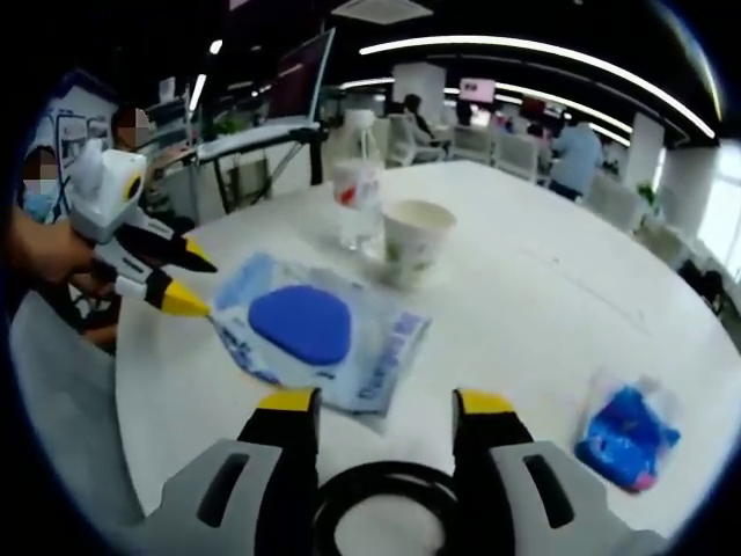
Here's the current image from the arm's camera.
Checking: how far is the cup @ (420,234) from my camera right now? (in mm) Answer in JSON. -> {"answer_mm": 213}
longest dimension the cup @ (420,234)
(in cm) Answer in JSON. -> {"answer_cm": 9.5}
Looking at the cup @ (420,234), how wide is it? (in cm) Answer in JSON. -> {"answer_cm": 5.8}
